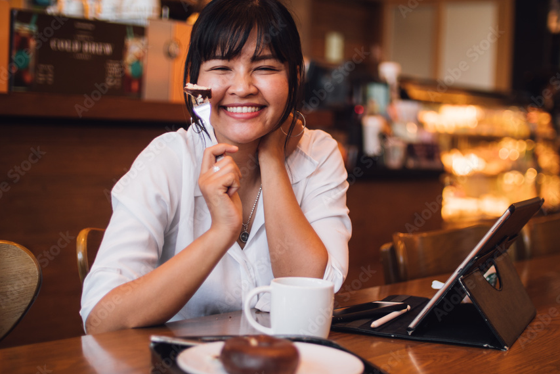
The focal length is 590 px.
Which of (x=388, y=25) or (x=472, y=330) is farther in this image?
(x=388, y=25)

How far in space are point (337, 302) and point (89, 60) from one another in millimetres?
1411

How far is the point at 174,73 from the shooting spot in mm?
2360

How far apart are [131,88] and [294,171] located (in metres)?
1.04

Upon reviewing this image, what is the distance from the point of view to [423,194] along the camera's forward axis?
3679 millimetres

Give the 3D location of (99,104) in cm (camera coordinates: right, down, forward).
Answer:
(-65, -30, 212)

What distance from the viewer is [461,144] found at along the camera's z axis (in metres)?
4.87

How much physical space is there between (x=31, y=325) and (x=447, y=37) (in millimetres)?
6454

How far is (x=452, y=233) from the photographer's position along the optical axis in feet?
5.77

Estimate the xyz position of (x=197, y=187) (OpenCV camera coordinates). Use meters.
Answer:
(-0.19, 0.00, 1.33)

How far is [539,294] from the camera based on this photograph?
140 centimetres

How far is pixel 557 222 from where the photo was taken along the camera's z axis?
232 cm

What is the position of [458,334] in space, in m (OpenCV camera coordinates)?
(0.31, 0.25, 1.00)

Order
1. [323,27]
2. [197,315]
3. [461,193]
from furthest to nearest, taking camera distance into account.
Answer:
[323,27] > [461,193] > [197,315]

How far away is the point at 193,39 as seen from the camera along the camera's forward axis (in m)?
1.28

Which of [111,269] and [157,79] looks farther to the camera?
[157,79]

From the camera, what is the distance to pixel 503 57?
273 inches

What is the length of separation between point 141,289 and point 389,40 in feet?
23.3

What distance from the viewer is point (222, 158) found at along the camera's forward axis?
1.17 metres

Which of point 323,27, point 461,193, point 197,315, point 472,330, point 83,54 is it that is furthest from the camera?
point 323,27

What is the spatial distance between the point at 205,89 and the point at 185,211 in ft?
0.93

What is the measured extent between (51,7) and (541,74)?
5161 mm
